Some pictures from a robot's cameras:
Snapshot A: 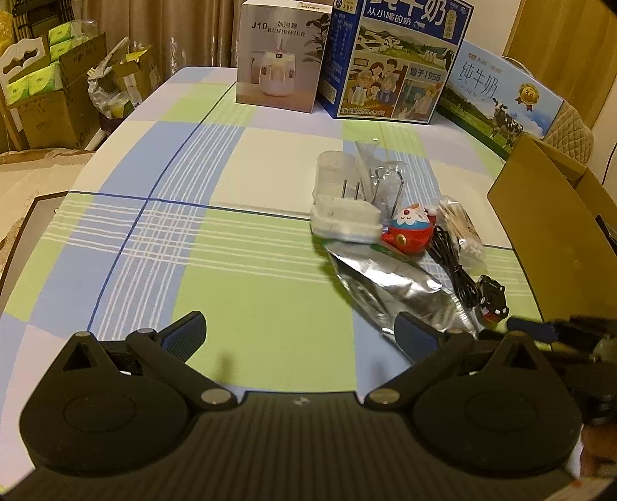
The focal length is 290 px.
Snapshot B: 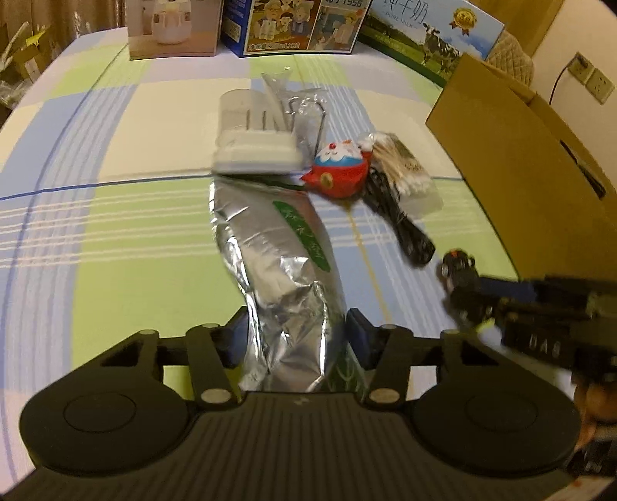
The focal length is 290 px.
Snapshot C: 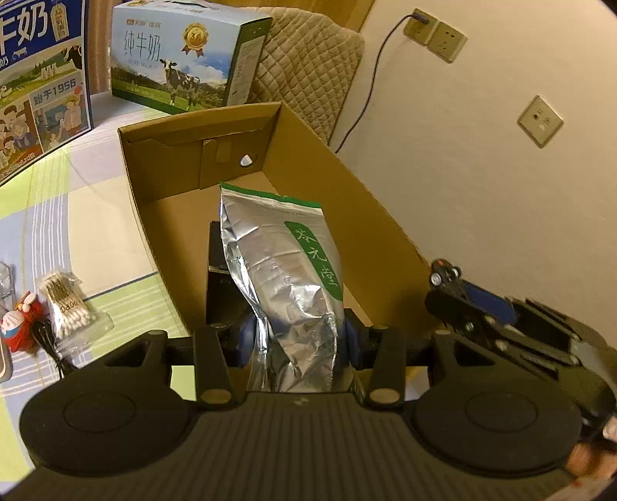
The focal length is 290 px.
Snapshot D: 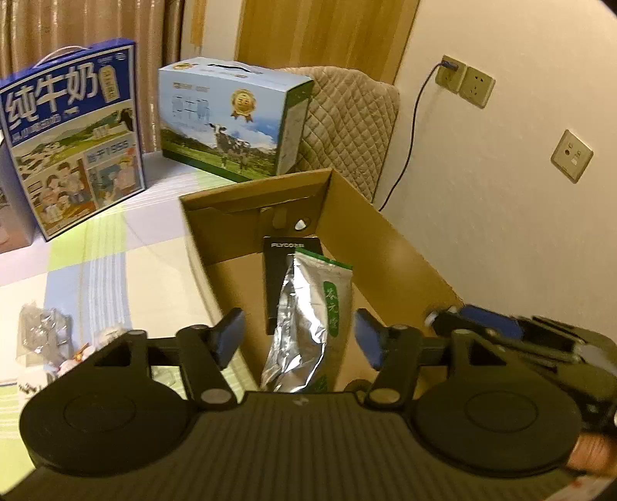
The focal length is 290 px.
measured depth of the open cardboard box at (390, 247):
34.0 cm
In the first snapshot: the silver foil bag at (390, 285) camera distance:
22.1 cm
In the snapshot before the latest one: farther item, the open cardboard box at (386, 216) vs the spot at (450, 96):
the spot at (450, 96)
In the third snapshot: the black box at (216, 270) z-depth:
19.9 cm
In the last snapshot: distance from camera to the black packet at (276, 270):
38.3 cm
